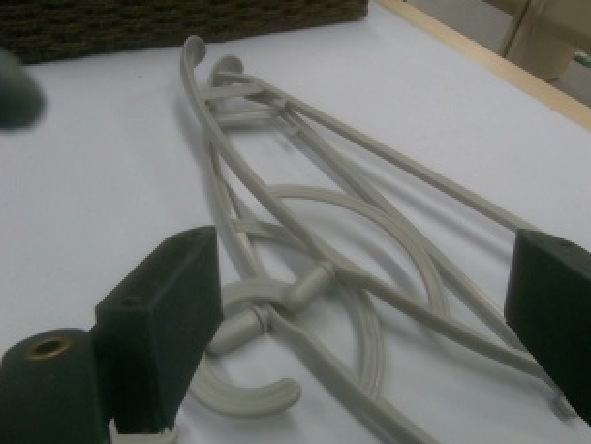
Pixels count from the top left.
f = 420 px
Tell me the distance from the camera to the spot at pixel (24,264). approximately 22.0 centimetres
Which one is deeper in the image, the spot at pixel (551,307) or the spot at pixel (148,222)? the spot at pixel (148,222)
Can you tell me whether the spot at pixel (384,185) or the spot at pixel (169,64) is closer to the camera? the spot at pixel (384,185)
What is the depth value of the spot at pixel (154,266)? approximately 8.0 centimetres
Give me the direct distance from the spot at pixel (551,307) to the spot at pixel (148,222). approximately 21.4 centimetres
How far do you reckon the spot at pixel (316,408) is from the spot at pixel (169,64)? approximately 31.4 centimetres
Camera distance of the spot at pixel (316,408)? approximately 18.1 centimetres
